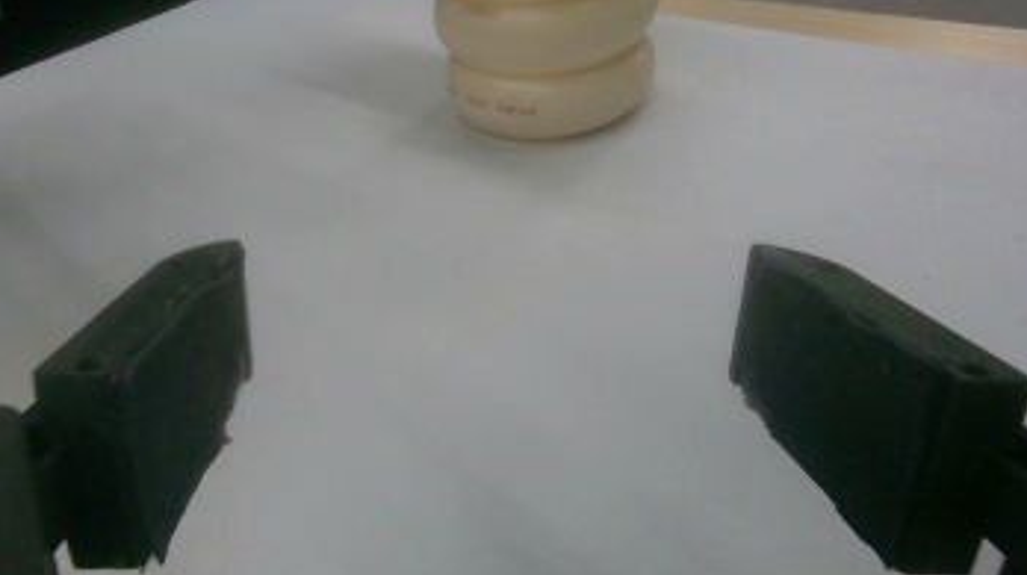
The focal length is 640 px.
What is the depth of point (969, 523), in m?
0.069
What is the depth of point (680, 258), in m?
0.229
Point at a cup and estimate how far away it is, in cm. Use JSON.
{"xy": [547, 4], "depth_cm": 26.4}
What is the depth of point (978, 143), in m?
0.255
